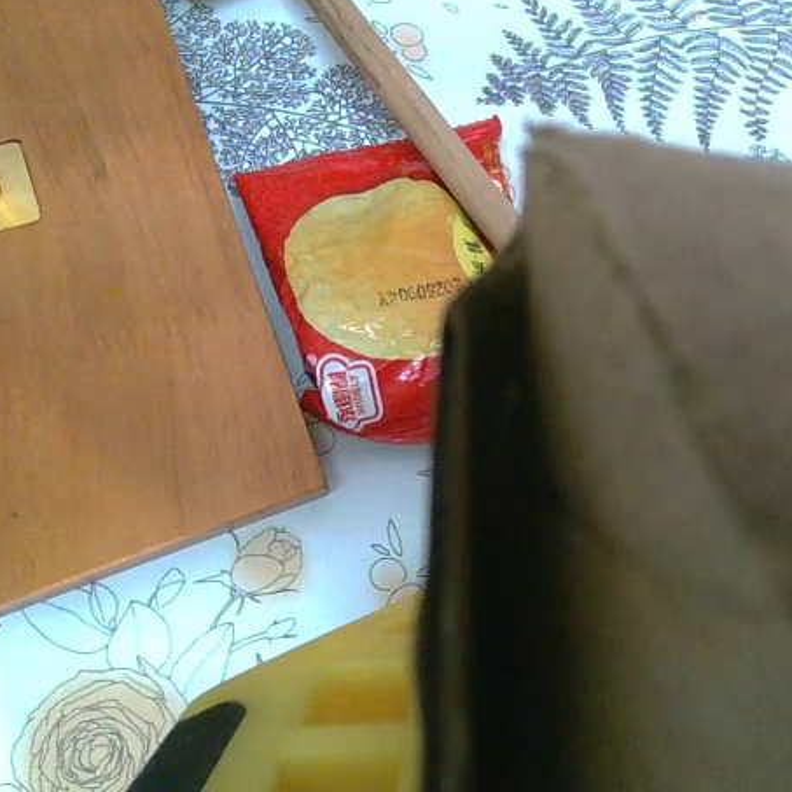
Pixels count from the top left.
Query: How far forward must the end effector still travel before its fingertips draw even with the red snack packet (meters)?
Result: 0.113
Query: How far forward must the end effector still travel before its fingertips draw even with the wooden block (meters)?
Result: 0.076
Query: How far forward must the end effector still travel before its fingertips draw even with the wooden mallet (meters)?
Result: 0.159
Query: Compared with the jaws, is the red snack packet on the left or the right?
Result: left
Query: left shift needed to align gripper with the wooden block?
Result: Yes.
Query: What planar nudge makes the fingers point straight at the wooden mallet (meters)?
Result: left 0.034, up 0.073
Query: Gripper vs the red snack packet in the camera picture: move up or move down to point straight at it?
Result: up
